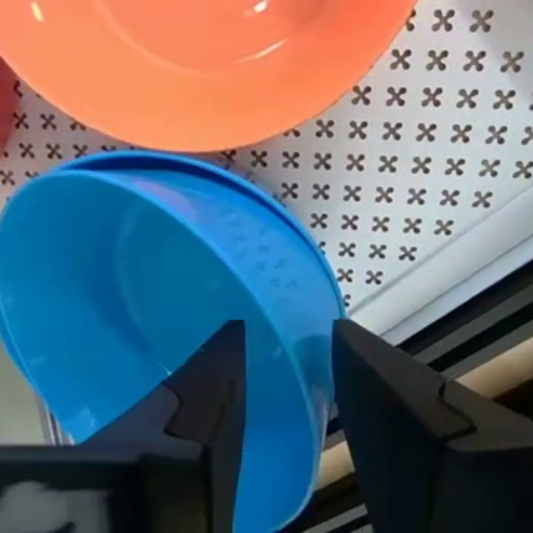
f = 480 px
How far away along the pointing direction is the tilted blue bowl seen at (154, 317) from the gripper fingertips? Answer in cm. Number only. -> 6.8
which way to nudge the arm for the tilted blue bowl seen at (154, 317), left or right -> left
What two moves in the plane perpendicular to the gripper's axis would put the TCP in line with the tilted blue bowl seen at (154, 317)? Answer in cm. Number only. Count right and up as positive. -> (-4.8, -2.7)
